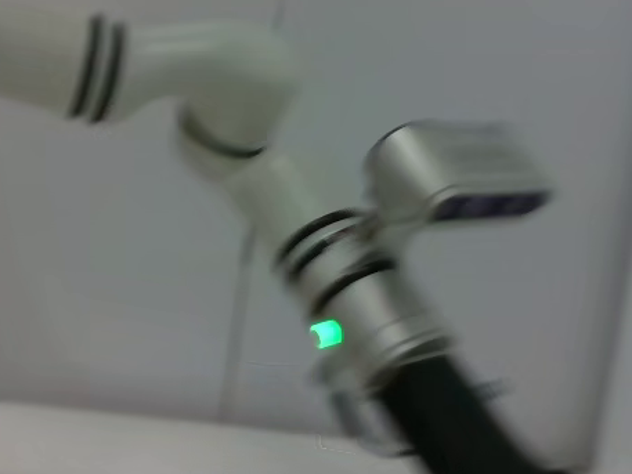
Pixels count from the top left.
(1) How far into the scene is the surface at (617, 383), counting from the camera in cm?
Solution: approximately 84.6 cm
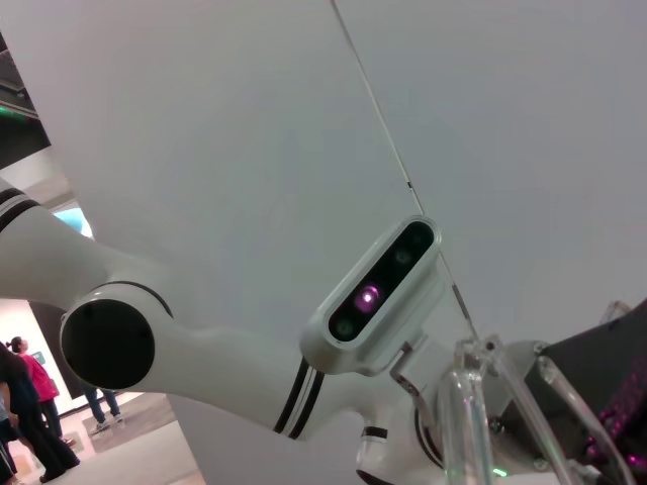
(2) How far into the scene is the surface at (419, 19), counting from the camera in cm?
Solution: approximately 69.6 cm
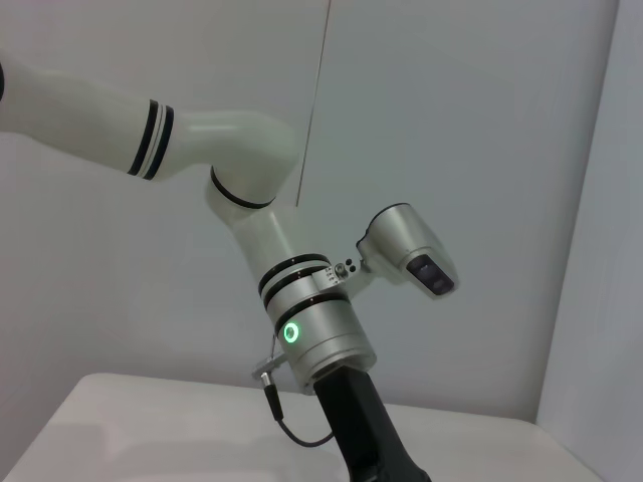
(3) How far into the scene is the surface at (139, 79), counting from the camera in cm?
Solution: approximately 69.2 cm
